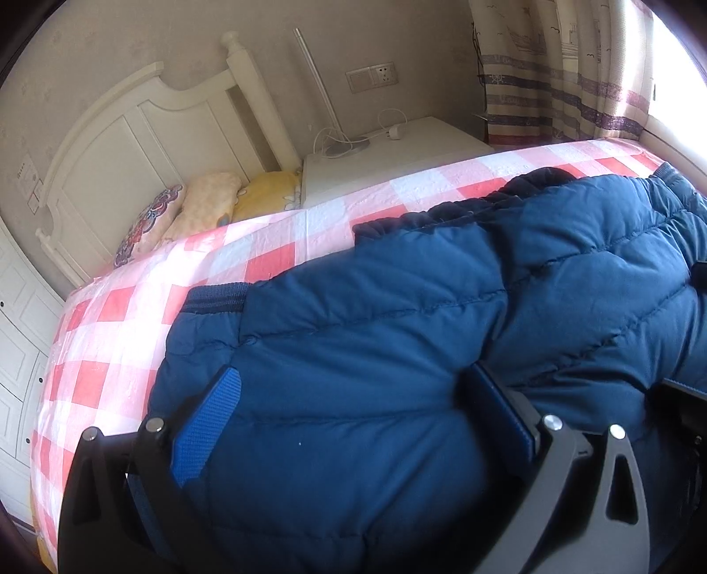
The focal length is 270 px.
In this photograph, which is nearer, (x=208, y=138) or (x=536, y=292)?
(x=536, y=292)

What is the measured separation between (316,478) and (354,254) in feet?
0.358

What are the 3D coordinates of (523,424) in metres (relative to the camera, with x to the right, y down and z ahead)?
(0.052, 0.040, 0.064)

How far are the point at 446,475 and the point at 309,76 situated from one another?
1.017 metres

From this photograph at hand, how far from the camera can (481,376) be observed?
0.308 ft

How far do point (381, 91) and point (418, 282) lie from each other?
3.116 feet

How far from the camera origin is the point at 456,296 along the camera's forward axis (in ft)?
0.391

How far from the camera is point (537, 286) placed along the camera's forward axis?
0.104 metres

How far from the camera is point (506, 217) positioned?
0.128 m

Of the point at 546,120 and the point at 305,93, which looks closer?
the point at 546,120

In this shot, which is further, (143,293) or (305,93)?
(305,93)

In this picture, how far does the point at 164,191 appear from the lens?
0.708 meters

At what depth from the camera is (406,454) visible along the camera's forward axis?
0.289 feet

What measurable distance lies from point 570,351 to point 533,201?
85mm

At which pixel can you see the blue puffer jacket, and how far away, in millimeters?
(398, 353), 112 millimeters

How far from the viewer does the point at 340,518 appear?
0.073 meters

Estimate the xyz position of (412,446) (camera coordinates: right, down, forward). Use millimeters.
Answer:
(23, 59, 90)

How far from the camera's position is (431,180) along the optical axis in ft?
0.889
